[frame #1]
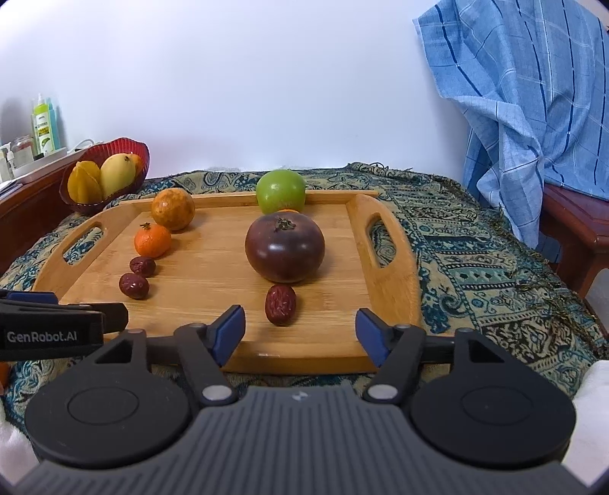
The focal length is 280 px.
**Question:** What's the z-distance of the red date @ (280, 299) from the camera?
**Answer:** 19.3 centimeters

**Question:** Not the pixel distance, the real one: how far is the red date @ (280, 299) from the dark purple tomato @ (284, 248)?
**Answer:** 4.0 centimeters

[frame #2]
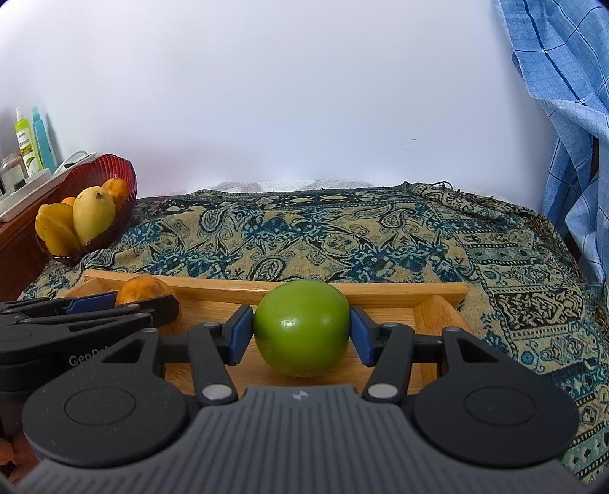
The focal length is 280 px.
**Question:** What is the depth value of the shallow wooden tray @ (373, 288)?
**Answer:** 20.5 centimeters

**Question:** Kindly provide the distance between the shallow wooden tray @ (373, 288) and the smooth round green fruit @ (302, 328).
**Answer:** 9.8 centimeters

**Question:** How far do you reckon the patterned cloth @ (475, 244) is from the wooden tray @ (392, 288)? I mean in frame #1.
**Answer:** 18.0 centimeters

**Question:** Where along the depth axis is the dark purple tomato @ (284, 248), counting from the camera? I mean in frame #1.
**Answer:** 21.3 centimeters

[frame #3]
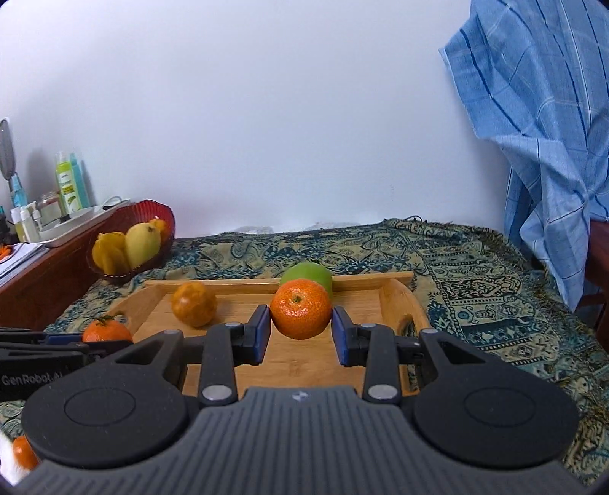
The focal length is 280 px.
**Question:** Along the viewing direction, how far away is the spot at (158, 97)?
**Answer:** 59.3 centimeters

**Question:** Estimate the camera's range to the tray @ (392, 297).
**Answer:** 28.9 centimeters

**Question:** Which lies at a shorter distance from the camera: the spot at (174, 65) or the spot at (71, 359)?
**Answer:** the spot at (71, 359)

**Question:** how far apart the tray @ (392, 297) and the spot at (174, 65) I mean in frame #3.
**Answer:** 70.2 centimeters

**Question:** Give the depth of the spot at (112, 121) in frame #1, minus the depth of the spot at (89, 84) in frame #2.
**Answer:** 17.5 centimeters

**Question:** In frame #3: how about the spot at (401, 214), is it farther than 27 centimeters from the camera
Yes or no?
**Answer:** yes

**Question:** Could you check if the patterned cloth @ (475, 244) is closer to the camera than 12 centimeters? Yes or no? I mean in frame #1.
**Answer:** no

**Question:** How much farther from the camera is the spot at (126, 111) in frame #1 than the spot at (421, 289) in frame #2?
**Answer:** 41.0 centimeters

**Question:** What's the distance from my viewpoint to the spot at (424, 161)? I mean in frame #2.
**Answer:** 46.1 centimeters

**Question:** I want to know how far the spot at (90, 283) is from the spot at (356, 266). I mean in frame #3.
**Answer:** 58.5 centimeters

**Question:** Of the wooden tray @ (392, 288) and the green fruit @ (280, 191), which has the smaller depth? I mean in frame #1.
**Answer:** the wooden tray

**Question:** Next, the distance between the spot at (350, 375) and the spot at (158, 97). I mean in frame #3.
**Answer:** 73.6 centimeters

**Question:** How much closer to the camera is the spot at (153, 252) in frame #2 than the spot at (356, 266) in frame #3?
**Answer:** 9.6 centimeters

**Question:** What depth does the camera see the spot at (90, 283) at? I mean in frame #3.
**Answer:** 52.3 centimeters

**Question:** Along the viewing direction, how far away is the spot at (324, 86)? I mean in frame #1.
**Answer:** 58.8 centimeters

